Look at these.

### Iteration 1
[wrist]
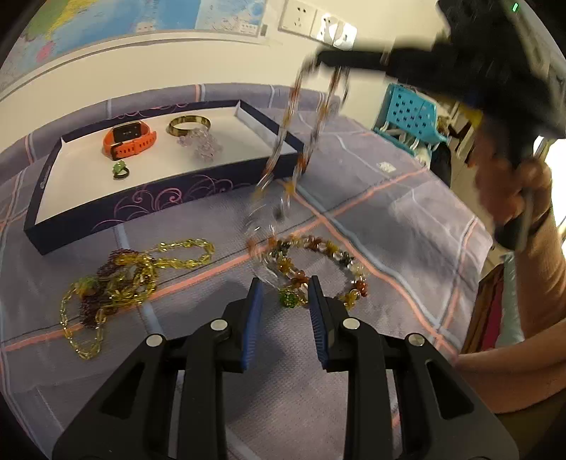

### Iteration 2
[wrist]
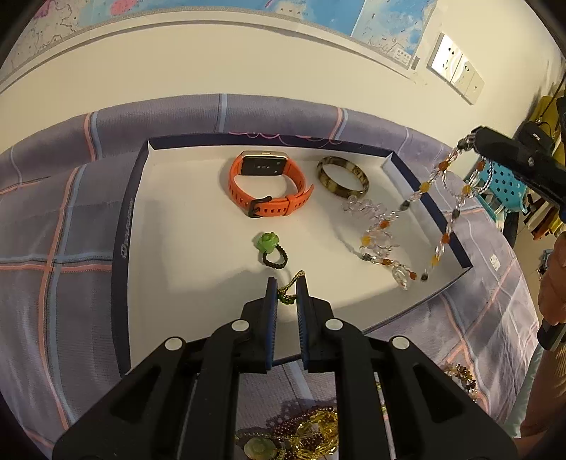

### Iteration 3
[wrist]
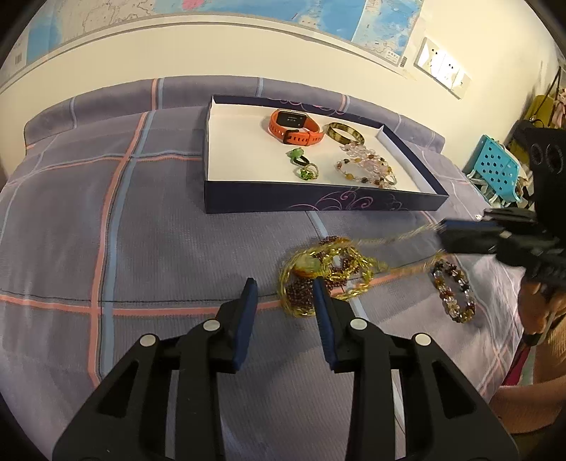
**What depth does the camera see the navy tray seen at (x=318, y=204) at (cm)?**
18 centimeters

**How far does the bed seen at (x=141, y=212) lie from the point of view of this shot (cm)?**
14 centimeters

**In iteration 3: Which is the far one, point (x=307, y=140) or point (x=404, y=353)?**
point (x=307, y=140)

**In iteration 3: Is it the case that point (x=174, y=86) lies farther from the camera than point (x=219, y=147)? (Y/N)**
Y

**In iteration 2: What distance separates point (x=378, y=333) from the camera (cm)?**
13 centimeters

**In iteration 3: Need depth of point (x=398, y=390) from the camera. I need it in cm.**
10 centimeters

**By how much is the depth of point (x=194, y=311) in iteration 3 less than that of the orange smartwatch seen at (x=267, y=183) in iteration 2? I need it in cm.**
8 centimeters

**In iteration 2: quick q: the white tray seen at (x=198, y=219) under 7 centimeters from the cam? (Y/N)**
N

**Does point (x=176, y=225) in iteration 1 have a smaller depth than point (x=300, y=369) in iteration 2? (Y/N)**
N

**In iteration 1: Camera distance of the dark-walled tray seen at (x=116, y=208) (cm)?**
13 centimeters

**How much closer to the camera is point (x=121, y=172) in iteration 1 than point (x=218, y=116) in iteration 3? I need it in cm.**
7 centimeters

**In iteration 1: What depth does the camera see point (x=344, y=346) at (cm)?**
7 centimeters

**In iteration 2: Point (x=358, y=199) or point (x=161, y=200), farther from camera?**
point (x=358, y=199)

